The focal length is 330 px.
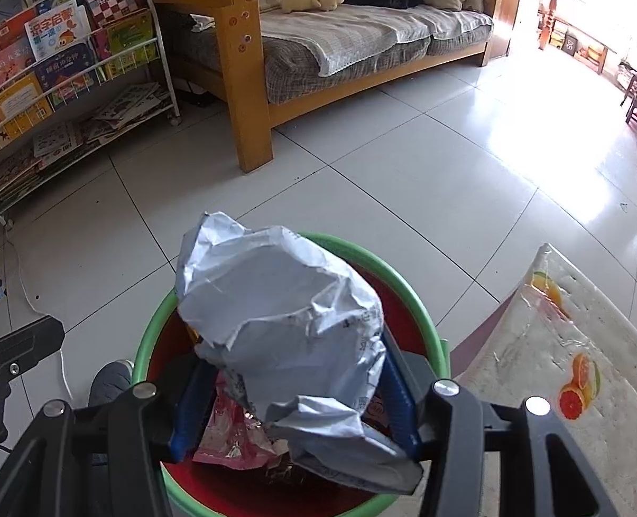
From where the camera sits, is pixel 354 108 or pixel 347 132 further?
pixel 354 108

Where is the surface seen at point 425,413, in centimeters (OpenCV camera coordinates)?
(2.8, 4.0, 7.5)

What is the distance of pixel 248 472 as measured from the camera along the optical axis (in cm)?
25.7

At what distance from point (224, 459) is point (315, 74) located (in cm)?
96.2

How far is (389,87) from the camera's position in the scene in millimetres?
1406

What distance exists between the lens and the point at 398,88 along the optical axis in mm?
1400

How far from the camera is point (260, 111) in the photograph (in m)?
0.885

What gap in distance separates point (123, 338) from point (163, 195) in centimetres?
49.1

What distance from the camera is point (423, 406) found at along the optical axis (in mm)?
76

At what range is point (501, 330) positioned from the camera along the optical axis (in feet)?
0.901

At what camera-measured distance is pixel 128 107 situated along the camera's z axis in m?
1.073

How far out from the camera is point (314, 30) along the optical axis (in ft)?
2.835

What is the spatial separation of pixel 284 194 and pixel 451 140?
2.417 ft

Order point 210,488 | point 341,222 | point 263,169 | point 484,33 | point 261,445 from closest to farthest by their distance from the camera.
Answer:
point 210,488 < point 261,445 < point 341,222 < point 263,169 < point 484,33

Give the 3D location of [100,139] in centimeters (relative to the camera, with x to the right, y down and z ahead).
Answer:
(-85.5, -46.6, 100.6)

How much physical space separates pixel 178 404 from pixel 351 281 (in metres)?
0.061

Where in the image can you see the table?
(615,388)

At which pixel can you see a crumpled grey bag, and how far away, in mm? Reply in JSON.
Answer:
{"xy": [276, 303], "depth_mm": 91}
